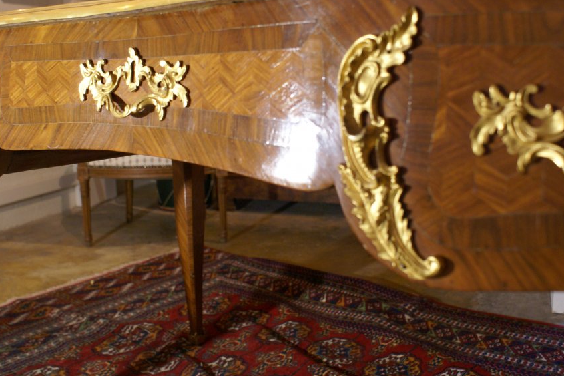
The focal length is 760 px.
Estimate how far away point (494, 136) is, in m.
1.206
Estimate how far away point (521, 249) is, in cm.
121.0
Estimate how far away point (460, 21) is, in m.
1.206
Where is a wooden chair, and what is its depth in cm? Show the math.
Position in the image: (129, 175)
Opposite edges: (79, 181), (225, 194)
Size in the image = √((225 - 79)² + (194 - 181)²) = 147 px
Physical size ≈ 65.9 cm
Depth = focal length × physical size / size in the image = 760 × 65.9 / 147 = 340.7 cm
